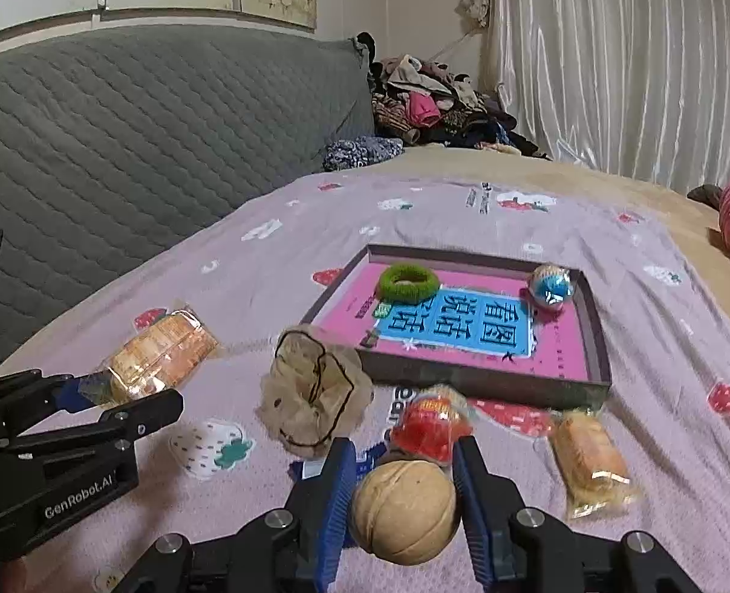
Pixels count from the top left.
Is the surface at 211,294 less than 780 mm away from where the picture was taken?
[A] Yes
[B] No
A
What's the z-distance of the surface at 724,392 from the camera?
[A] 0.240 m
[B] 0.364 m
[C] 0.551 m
A
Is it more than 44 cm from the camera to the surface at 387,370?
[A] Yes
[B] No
B
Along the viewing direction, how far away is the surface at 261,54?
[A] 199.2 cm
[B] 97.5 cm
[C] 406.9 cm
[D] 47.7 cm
B
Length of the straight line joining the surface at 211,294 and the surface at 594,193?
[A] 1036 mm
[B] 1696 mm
A
